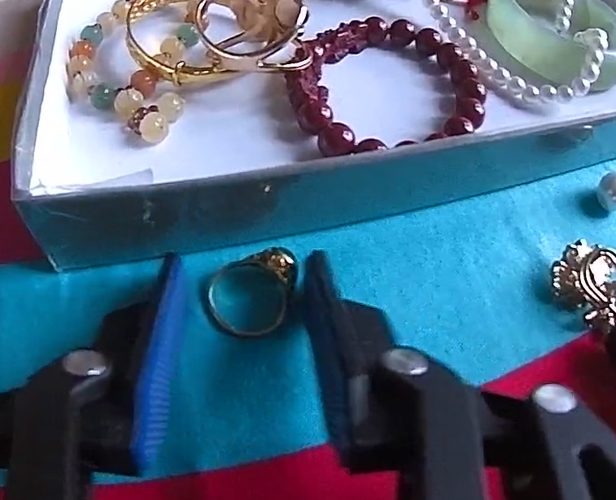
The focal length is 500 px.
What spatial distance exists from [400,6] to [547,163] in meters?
0.113

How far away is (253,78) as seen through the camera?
177 millimetres

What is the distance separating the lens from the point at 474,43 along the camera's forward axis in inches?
7.55

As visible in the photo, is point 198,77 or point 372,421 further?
point 198,77

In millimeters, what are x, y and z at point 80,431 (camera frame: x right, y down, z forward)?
(-34, 30, 69)

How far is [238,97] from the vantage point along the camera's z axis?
17.1 centimetres

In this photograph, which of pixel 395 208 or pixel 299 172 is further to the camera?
pixel 395 208

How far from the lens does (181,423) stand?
11.3 centimetres

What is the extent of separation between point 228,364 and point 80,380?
0.050m

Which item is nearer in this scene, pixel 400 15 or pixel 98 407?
pixel 98 407

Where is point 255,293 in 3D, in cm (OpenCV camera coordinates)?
(-1.4, 1.2, 13.3)

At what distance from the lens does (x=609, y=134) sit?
152 millimetres

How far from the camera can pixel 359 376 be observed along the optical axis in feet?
0.279

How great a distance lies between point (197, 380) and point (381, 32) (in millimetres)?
151

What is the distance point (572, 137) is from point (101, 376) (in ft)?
0.485

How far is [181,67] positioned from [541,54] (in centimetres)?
14.9

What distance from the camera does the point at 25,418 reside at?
66 millimetres

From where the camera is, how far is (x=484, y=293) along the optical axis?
13.9 cm

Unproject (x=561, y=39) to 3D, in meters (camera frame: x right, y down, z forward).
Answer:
(0.110, -0.082, 0.179)

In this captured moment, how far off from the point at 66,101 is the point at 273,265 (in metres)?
0.099

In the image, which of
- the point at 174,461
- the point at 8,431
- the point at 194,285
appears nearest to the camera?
the point at 8,431

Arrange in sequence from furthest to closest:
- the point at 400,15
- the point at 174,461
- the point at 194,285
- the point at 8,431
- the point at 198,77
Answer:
the point at 400,15, the point at 198,77, the point at 194,285, the point at 174,461, the point at 8,431

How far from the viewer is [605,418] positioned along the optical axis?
0.119m
